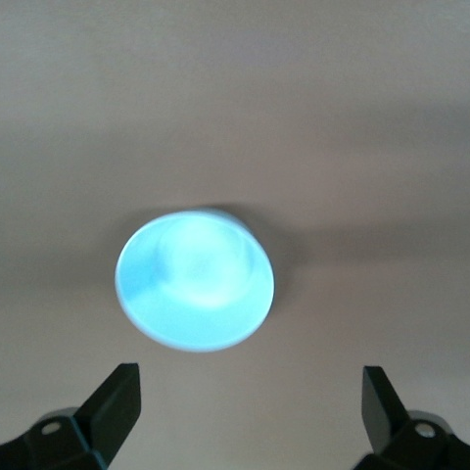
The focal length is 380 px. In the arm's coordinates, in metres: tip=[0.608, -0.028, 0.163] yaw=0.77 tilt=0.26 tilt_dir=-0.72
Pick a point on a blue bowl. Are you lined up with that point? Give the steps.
Blue bowl: at (196, 279)
Spot straight below the gripper: (259, 249)
Offset right in the picture ≈ -0.058 m
Offset up in the picture ≈ -0.043 m
Picture right, in the arm's axes = (cos(yaw), sin(yaw)) = (cos(0.77), sin(0.77)) = (0.718, 0.696)
Picture up, in the arm's axes = (-sin(yaw), cos(yaw)) = (-0.696, 0.718)
Move = offset right · picture right + offset up · picture up = -0.058 · (0.718, 0.696) + (-0.043) · (-0.696, 0.718) = (-0.012, -0.071) m
New position = tip + move = (0.608, -0.028) + (-0.012, -0.071) = (0.596, -0.099) m
Distance to move = √((-0.012)² + (-0.071)²) = 0.072 m
Lined up (within 0.02 m)? 0.072 ≥ 0.02, so no
